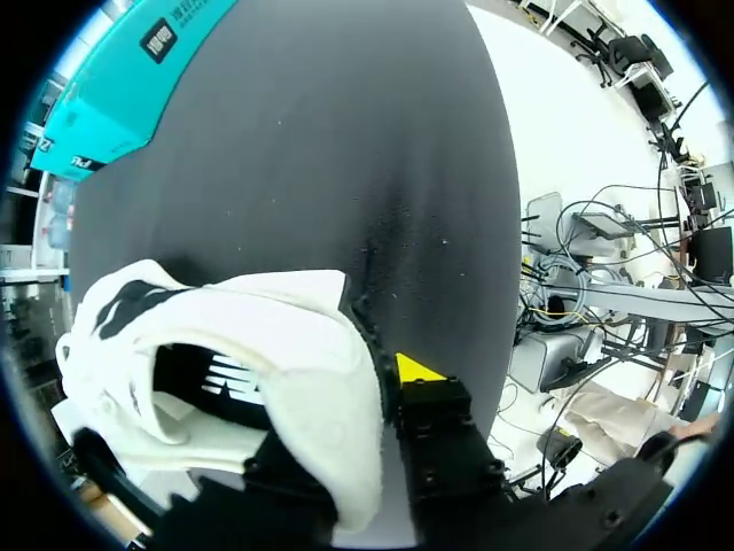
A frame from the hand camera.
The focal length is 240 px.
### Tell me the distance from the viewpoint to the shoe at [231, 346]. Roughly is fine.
I'd say 7 centimetres.

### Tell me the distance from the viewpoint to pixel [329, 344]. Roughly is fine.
I'd say 8 centimetres.

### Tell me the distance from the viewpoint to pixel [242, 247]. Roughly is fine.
I'd say 18 centimetres.

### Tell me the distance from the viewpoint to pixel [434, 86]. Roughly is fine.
I'd say 18 centimetres.

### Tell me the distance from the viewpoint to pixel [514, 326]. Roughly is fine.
I'd say 20 centimetres.

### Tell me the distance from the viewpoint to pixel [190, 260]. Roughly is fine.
I'd say 18 centimetres.

